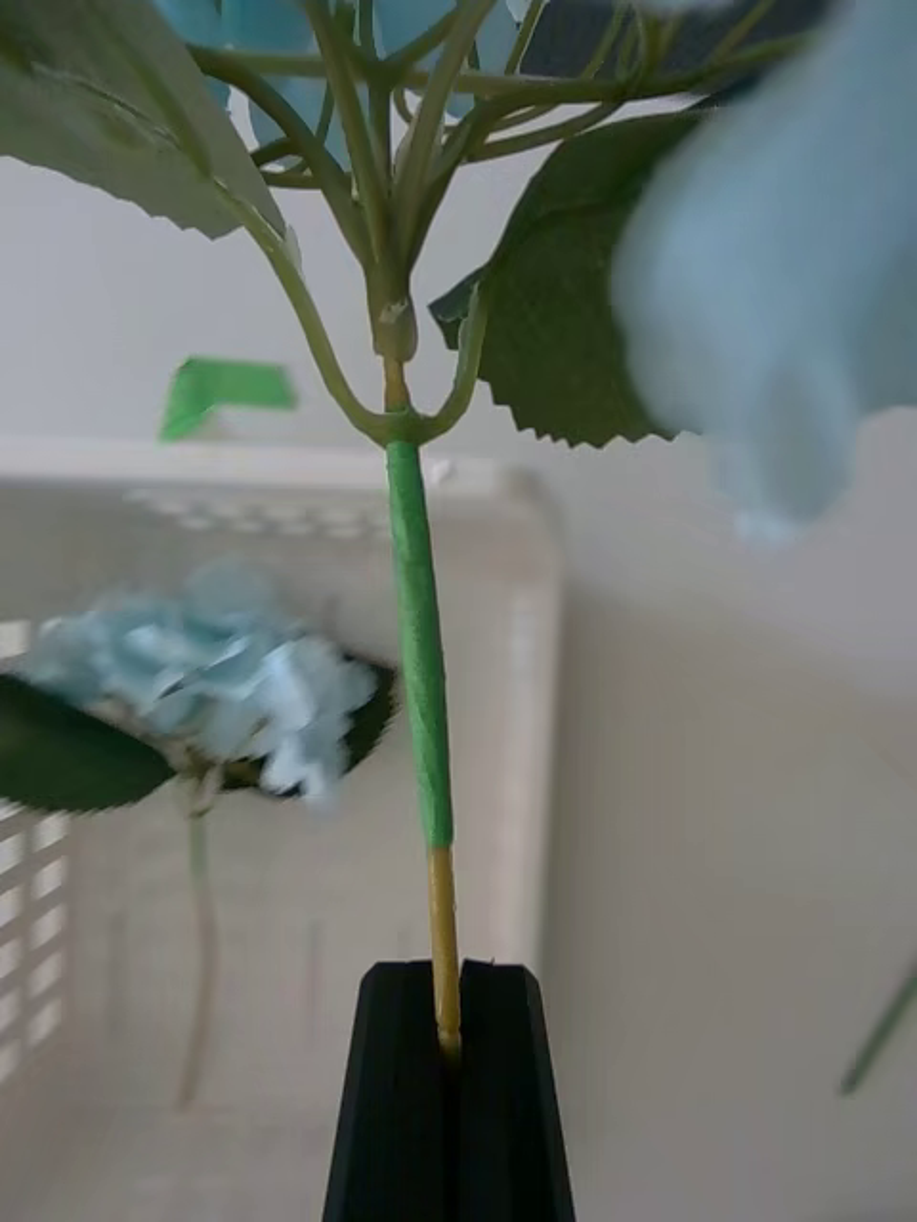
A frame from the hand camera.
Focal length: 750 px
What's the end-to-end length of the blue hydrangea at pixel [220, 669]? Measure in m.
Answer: About 0.128 meters.
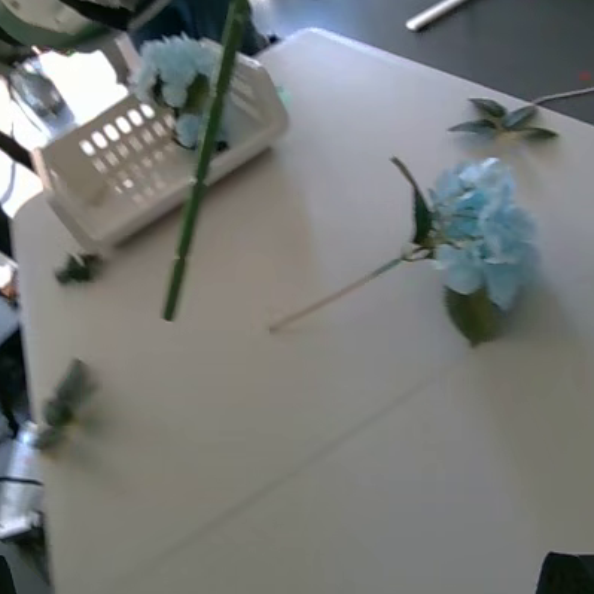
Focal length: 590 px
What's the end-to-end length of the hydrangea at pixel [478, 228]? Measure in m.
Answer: About 0.130 meters.
